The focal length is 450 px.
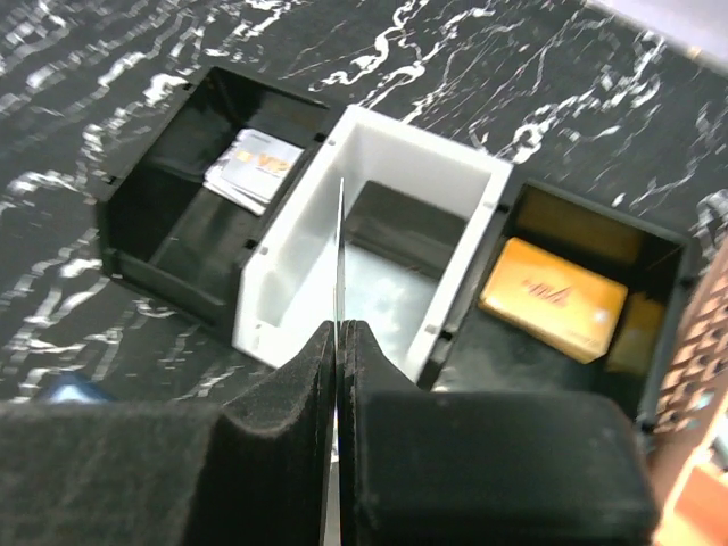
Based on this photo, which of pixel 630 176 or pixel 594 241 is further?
pixel 630 176

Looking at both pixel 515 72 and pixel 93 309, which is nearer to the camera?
pixel 93 309

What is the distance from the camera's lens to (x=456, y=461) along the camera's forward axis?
0.102 ft

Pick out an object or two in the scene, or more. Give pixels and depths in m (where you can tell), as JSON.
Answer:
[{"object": "tan-gold block", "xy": [554, 298], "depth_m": 0.317}, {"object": "thin credit card", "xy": [339, 243]}]

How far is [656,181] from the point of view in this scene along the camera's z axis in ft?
1.200

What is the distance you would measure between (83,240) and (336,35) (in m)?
0.304

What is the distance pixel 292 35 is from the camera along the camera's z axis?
446 mm

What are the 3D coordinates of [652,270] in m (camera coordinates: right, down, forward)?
(0.193, -0.005, 0.298)

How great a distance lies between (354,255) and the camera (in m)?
0.355

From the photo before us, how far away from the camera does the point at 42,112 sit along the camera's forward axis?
16.89 inches

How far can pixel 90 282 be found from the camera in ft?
1.186

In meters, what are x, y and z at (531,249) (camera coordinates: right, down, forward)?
(0.124, -0.021, 0.332)

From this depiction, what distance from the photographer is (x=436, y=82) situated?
0.415 metres

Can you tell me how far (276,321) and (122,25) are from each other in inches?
14.88

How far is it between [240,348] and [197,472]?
0.281 meters

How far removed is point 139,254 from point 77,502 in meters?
0.353

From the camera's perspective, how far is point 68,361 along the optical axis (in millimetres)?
339

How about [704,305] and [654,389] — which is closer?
[654,389]
